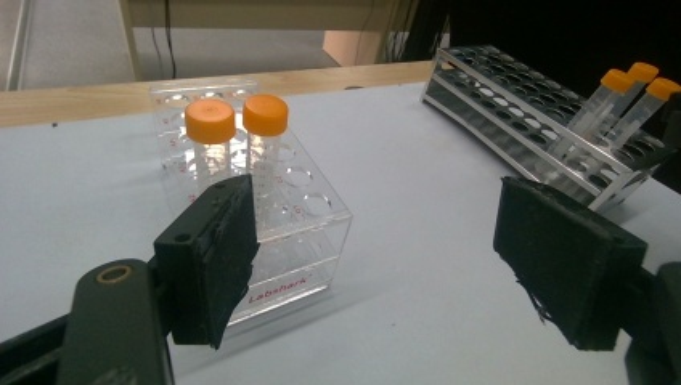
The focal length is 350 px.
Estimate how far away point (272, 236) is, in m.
0.17
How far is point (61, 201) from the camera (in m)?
0.24
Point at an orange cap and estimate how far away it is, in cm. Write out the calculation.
Pixel: (209, 113)
Edge pixels: (187, 121), (233, 121)
Size in the image = 233 - 187 = 46 px
Real size ≈ 1.9 cm
Distance from the camera = focal length × real size / size in the image = 350 × 1.9 / 46 = 14.5 cm
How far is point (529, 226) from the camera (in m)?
0.09
